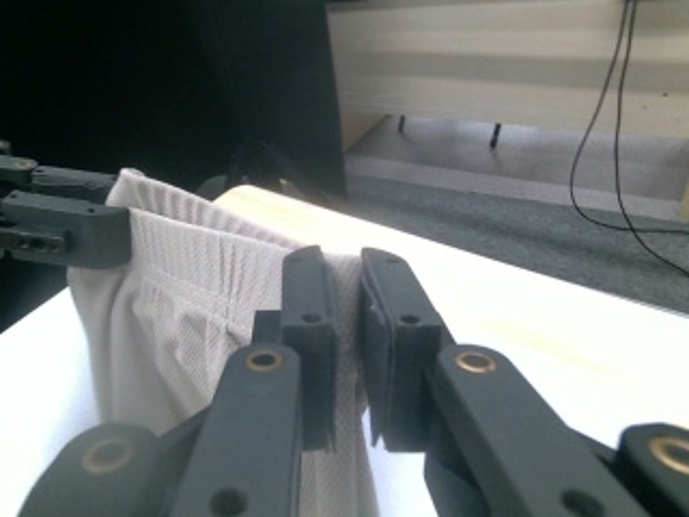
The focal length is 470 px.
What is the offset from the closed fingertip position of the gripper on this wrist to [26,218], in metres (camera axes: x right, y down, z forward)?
(-0.104, -0.020, 0.034)

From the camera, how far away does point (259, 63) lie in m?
1.210

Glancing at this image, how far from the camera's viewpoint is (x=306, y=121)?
4.369 ft

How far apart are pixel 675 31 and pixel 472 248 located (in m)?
0.670

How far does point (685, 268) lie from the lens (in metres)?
1.236

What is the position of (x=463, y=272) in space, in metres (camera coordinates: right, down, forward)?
(0.104, 0.012, 0.427)

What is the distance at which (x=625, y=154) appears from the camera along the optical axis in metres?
1.620

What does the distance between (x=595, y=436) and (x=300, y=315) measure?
26.9 centimetres

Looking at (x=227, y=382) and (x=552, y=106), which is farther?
(x=552, y=106)

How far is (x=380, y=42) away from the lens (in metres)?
1.473

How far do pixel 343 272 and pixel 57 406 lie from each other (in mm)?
362

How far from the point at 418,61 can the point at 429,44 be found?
6.2 centimetres

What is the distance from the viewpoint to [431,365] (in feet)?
0.256

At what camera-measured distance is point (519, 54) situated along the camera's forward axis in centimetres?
129.6

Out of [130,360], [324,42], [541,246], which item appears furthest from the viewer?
[541,246]

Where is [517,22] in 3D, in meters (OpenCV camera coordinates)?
(0.443, -0.610, 1.251)

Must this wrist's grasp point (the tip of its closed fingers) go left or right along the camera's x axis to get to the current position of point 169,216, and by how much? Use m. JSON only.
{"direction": "left", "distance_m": 0.061}

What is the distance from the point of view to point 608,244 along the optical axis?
1340mm

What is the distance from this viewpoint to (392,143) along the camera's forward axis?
1.985m

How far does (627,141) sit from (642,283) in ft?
2.218

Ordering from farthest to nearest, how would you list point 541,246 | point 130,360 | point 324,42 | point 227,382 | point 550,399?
point 541,246, point 324,42, point 550,399, point 130,360, point 227,382

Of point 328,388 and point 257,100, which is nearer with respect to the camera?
point 328,388

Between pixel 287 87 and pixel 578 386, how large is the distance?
1.137 meters

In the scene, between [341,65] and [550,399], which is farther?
[341,65]

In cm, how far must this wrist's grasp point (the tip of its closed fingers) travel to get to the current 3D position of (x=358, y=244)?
37.0

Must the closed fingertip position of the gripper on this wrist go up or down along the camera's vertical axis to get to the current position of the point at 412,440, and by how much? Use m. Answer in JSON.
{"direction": "down", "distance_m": 0.025}

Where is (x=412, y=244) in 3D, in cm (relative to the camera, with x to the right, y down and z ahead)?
(6.5, -1.4, 46.9)
